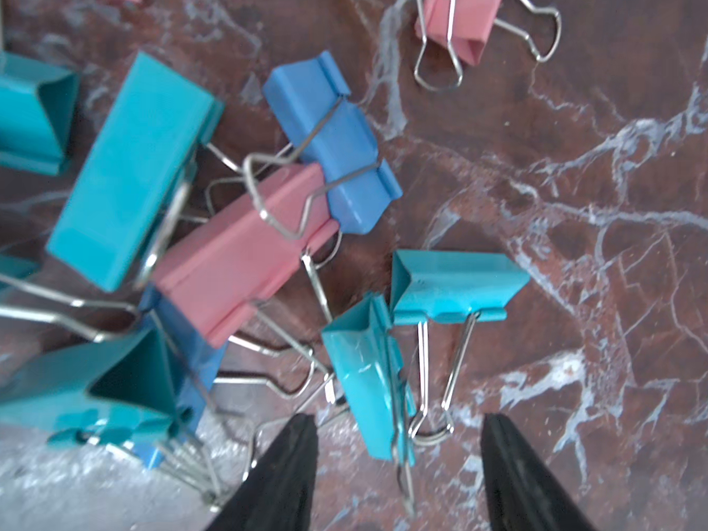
[request] With 4 centimetres more along my pointing direction, would I still be short of the teal clip at (369, 378)? Return a boolean.
[reply] False
[request] left or right of the gripper, the teal clip at (369, 378)?
[reply] Left.
